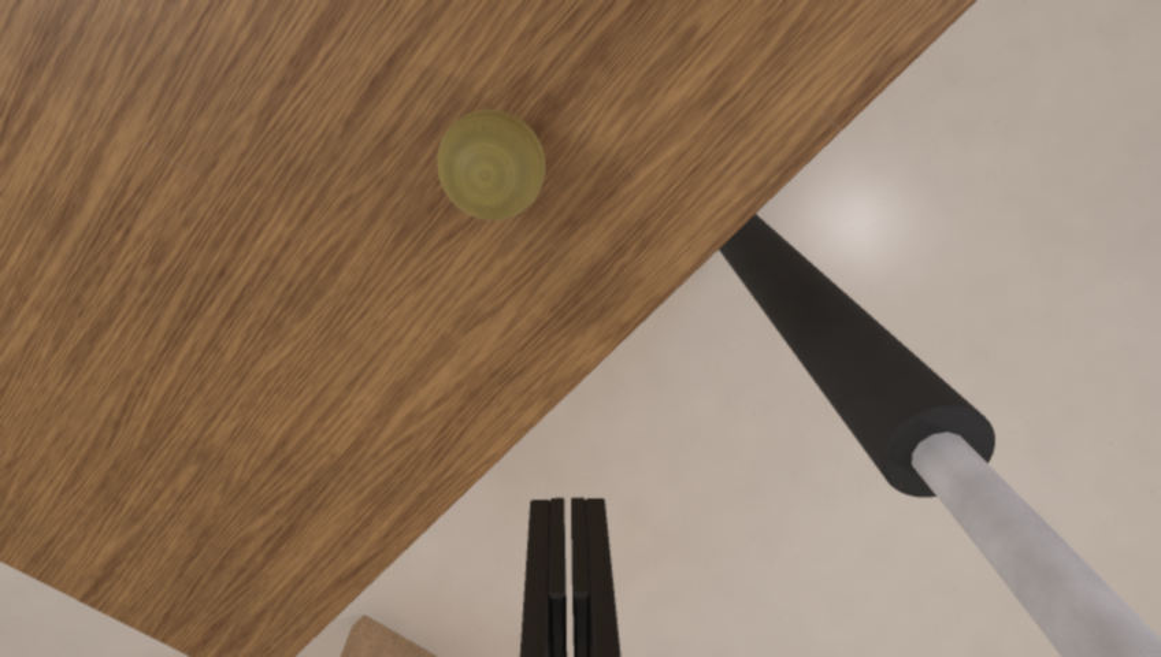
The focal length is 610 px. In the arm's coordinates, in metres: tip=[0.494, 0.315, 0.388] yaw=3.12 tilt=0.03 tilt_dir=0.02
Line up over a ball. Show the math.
Ball: pixel (490, 164)
Spot straight below the gripper: (575, 169)
Error right in the image ≈ -0.048 m
Error up in the image ≈ 0.014 m
Image right, in the arm's axes = (cos(yaw), sin(yaw)) = (cos(3.12), sin(3.12)) = (-1.000, 0.022)
Image up, in the arm's axes = (-sin(yaw), cos(yaw)) = (-0.022, -1.000)
Move = error right · image right + error up · image up = -0.048 · (-1.000, 0.022) + 0.014 · (-0.022, -1.000) = (0.048, -0.015) m
New position = tip + move = (0.494, 0.315) + (0.048, -0.015) = (0.542, 0.300) m
Distance to move = √(0.048² + (-0.015)²) = 0.050 m
Lined up to begin with (within 0.02 m)? 0.050 ≥ 0.02, so no
